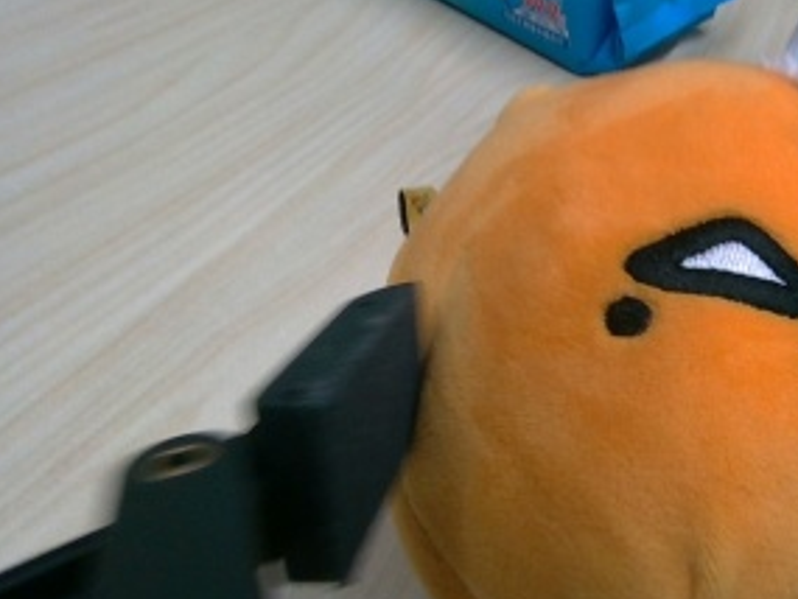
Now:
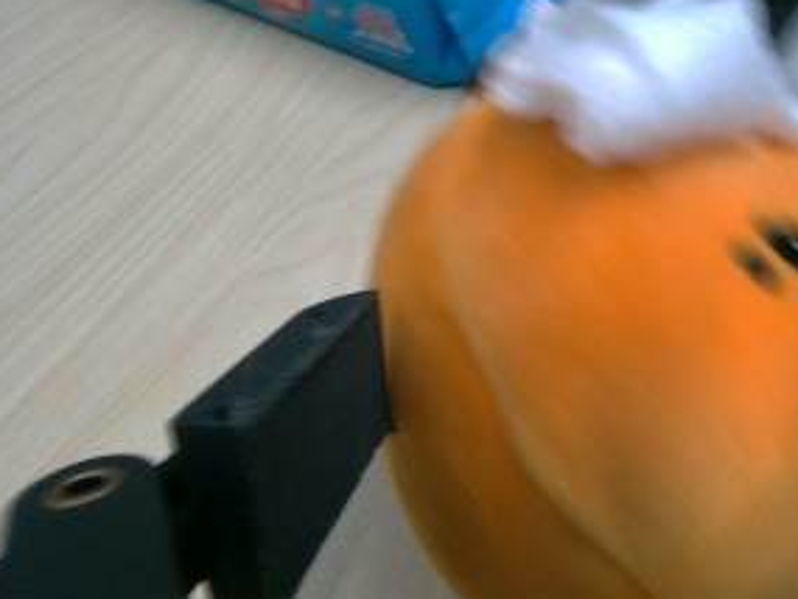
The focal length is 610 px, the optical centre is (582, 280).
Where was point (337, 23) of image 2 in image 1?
[500, 0]
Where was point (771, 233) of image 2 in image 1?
moved
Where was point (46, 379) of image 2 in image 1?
[210, 264]
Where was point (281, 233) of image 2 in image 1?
[433, 176]
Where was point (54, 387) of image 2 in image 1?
[217, 273]
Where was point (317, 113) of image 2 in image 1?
[469, 77]
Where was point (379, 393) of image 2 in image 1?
on the gripper
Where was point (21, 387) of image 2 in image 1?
[187, 267]
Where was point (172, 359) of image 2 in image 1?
[328, 268]
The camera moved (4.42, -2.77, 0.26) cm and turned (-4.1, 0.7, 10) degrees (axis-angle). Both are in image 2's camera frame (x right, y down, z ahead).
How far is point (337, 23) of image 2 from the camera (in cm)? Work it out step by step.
Same point in image 1: (500, 0)
Lens distortion: small
With the camera's turn undone = (500, 0) rotated by (4.1, -0.7, -10) degrees = (436, -35)
Parallax in x = 436 - 337 = 99 px
Pixels from centre = 436 - 582 = -146 px
Depth = (focal length · move right - pixels from centre · move ahead) / parallax = (610 · 4.42 - (-146) · 0.26) / 99 = (2696.2 - (-37.96)) / 99 = 2734.16 / 99 = 27.6 cm
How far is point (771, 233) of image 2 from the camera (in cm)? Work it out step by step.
Same point in image 1: it moved, so can't triangulate
Estimated depth ≈ 9.9 cm
